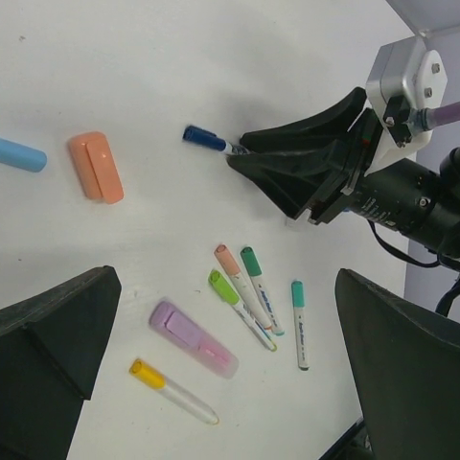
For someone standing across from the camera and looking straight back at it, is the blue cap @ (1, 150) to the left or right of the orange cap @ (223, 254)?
right
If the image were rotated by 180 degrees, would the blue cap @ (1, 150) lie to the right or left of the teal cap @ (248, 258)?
right
